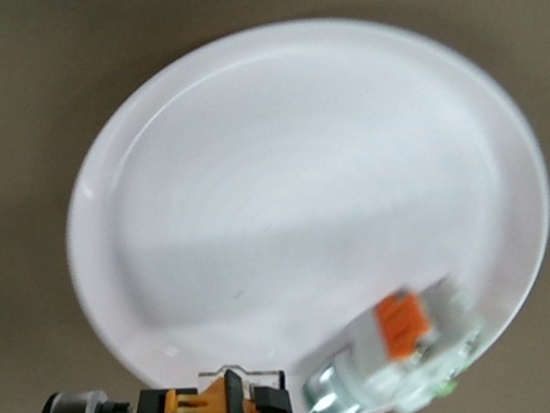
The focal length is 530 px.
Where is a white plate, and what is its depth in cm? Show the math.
Location: (306, 169)
Endpoints: (83, 308), (523, 119)
Size in pixels = sqrt((523 - 83)**2 + (308 - 119)**2) = 479 px
True size ~ 18.0 cm
Distance = focal length * true size / size in pixels = 530 * 18.0 / 479 = 19.9 cm
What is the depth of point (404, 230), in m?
0.22
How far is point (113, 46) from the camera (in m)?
0.19
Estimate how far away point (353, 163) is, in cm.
20.3
